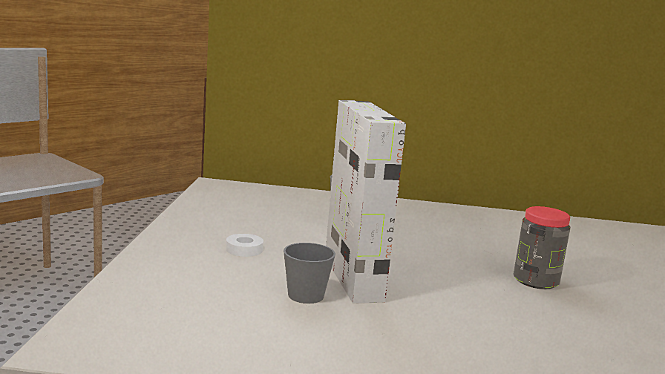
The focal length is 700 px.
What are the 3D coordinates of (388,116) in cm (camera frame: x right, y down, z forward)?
(8.7, -10.9, 108.1)

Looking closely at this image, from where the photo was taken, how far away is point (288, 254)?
3.649 feet

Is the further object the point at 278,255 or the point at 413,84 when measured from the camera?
the point at 413,84

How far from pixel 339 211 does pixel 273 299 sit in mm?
196

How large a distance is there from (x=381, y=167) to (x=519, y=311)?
33.7cm

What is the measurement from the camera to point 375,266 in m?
1.096

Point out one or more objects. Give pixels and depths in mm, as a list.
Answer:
- cup (306, 273): 1067 mm
- jar (542, 247): 1203 mm
- box (364, 198): 1058 mm

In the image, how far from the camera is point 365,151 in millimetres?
1049

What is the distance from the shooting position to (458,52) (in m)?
1.681

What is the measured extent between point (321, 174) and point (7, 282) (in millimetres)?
1467

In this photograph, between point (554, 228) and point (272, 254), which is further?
point (272, 254)

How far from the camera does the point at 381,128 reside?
3.385 feet

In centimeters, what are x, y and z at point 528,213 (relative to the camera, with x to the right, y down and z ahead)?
(34.4, 4.6, 121.8)

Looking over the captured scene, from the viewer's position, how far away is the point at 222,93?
1754mm

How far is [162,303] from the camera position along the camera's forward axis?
1048mm

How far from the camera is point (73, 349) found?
90.2 centimetres

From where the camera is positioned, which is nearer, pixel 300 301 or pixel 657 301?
pixel 300 301

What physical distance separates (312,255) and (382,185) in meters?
0.176
